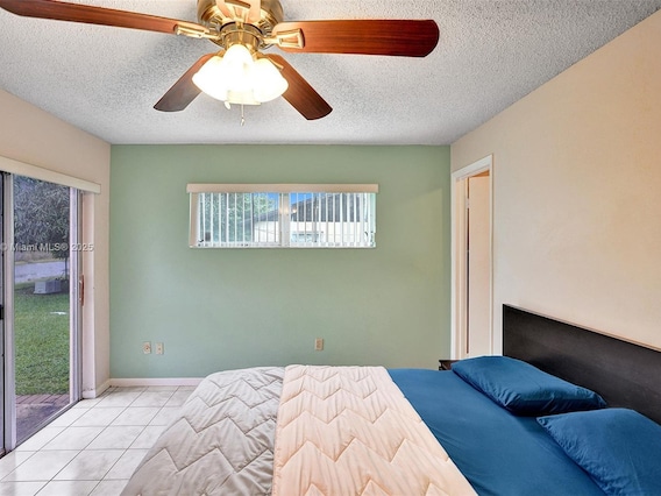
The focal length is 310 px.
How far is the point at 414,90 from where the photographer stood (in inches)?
80.5

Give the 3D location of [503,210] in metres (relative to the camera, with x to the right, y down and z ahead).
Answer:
(1.32, -0.29, 2.42)

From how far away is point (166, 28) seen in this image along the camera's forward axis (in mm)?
1044

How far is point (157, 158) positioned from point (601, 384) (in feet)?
12.5

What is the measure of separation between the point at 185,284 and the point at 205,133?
4.96 ft

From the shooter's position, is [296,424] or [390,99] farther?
[390,99]

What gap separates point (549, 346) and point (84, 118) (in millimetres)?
3742

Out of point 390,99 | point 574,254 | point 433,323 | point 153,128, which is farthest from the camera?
point 433,323

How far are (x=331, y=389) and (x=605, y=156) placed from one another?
6.21 ft

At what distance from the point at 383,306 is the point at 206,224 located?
2.04 meters

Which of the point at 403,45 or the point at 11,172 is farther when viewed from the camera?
the point at 11,172

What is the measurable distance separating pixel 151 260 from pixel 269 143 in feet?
5.61

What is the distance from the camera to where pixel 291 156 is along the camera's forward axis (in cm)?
315

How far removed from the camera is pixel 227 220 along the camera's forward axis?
3.13m

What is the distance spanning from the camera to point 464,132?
2.87 meters

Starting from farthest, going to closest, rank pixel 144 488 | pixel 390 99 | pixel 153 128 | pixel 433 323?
pixel 433 323 → pixel 153 128 → pixel 390 99 → pixel 144 488

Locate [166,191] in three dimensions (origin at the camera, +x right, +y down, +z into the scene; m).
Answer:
(-1.70, -0.58, 3.08)

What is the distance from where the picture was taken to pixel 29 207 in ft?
7.39

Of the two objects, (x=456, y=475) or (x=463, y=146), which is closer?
(x=456, y=475)

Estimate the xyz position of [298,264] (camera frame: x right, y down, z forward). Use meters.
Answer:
(-0.34, 0.17, 3.16)

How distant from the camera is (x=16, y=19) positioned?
133 centimetres

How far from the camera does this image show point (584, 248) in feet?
5.76

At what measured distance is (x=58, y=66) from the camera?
1.70 m
